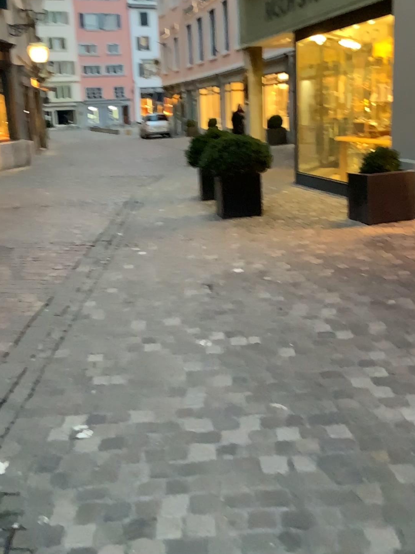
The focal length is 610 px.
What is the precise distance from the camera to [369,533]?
1.89 meters

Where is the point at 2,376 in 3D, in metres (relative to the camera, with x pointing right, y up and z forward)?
(-1.04, -0.51, 3.13)

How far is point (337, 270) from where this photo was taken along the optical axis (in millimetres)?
4699

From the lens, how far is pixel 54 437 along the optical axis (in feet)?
8.29

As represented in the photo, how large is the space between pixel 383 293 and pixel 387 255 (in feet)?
3.12

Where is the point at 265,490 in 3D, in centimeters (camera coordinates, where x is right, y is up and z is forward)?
(19, -71, 212)

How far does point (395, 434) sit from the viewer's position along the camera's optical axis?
242cm

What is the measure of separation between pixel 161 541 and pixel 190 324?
6.27 ft

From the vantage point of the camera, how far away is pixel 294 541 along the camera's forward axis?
1868 millimetres

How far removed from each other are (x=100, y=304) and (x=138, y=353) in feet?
3.21

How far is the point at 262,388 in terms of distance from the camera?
2.85 metres

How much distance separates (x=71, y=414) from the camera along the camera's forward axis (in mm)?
2708

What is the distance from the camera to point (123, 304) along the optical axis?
13.8ft

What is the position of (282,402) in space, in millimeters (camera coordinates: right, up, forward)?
(325, -543, 2705)

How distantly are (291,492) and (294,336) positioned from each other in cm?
143

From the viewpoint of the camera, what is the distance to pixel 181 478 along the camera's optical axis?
221 cm
